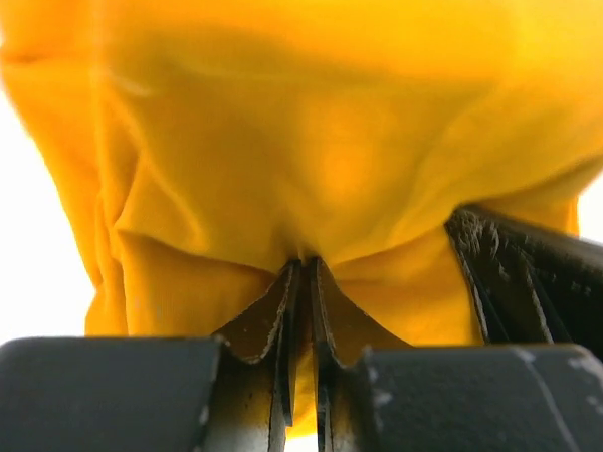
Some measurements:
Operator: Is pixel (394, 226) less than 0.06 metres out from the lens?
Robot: no
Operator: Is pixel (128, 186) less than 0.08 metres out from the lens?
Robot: no
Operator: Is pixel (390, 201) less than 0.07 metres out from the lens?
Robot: no
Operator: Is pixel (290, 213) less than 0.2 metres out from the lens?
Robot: yes
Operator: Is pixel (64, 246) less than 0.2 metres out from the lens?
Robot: yes
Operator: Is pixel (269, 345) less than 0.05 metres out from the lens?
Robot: no
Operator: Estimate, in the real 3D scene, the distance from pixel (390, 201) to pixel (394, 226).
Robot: 0.012 metres
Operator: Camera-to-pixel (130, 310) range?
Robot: 0.128 metres
